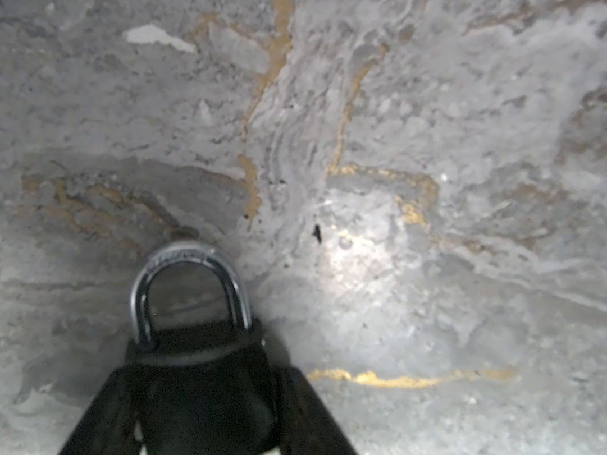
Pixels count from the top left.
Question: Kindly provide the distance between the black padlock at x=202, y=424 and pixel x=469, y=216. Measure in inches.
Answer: They're about 2.9 inches apart.

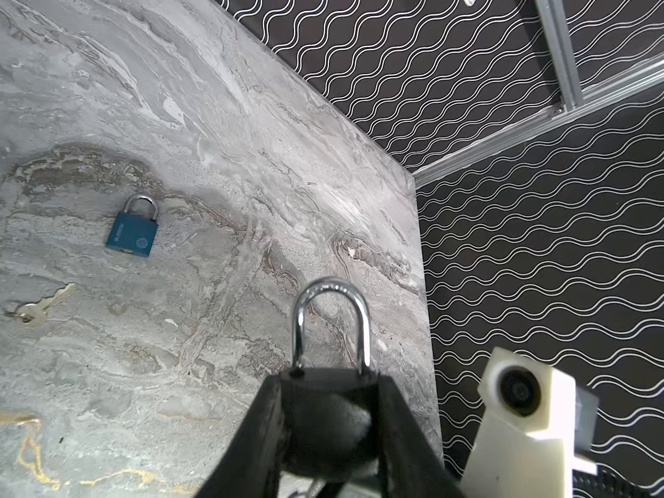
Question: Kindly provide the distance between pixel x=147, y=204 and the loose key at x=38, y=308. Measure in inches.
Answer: They're about 4.9 inches apart.

